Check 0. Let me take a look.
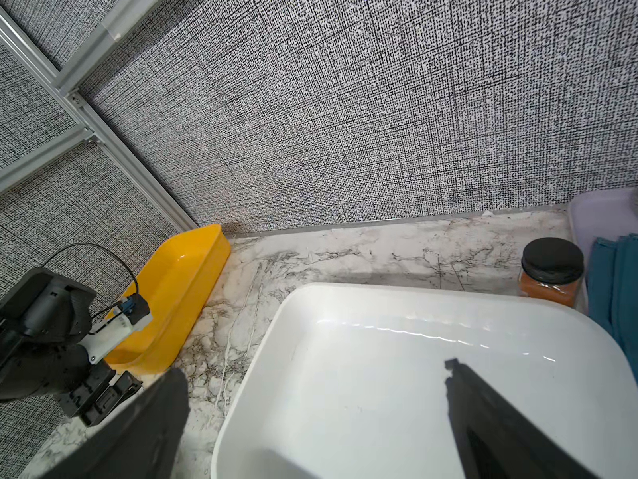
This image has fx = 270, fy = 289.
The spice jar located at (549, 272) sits 239 mm from the camera.
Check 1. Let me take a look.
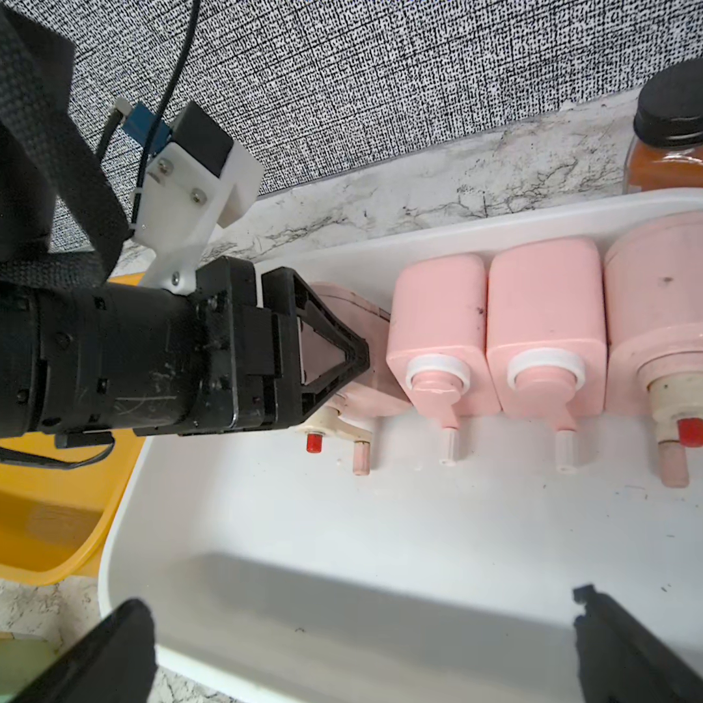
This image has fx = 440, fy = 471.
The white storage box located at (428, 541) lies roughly 179 mm from the fingertips.
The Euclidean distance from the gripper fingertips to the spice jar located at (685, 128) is 245 mm.
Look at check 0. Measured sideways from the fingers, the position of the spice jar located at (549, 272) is 208 mm right.
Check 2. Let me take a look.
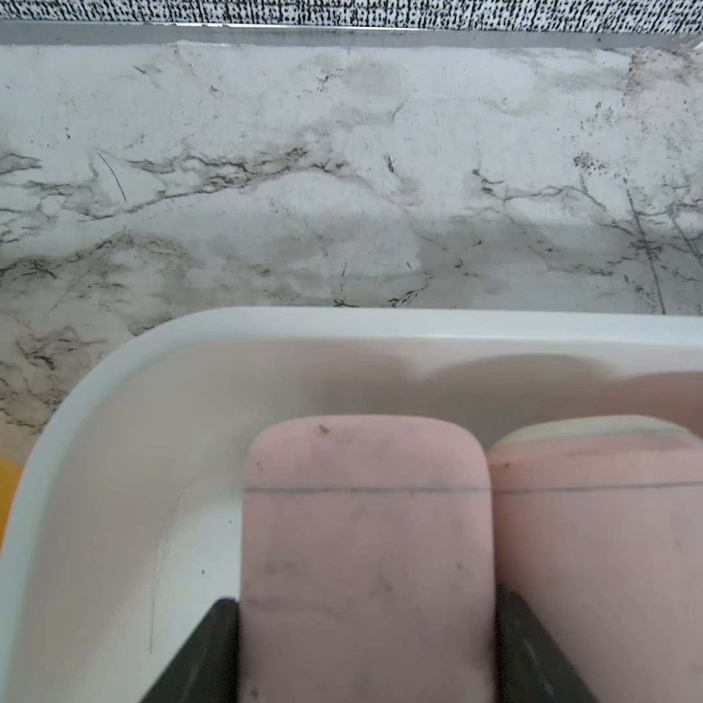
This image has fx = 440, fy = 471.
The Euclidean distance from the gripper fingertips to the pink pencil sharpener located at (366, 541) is 21 mm.
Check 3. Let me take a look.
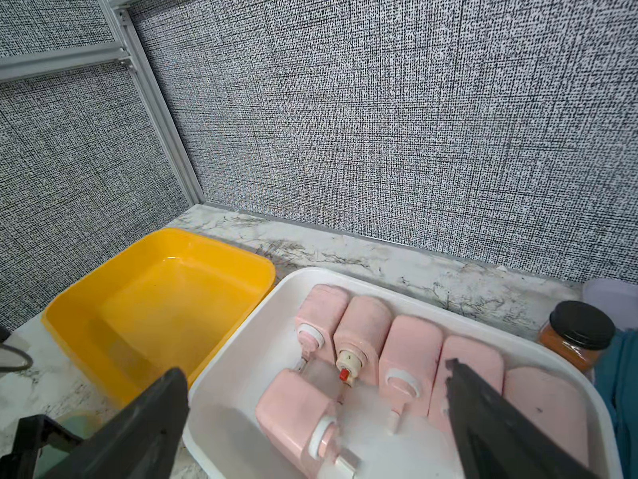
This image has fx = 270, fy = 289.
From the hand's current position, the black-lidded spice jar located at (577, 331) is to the right.
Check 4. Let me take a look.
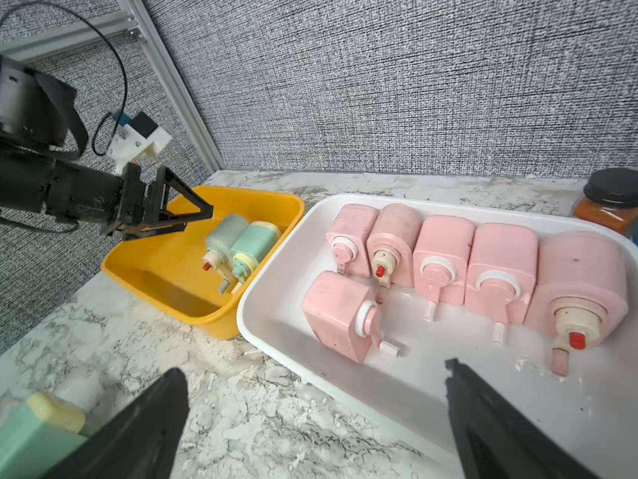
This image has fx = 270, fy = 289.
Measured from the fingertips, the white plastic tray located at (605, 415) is 277 mm away.
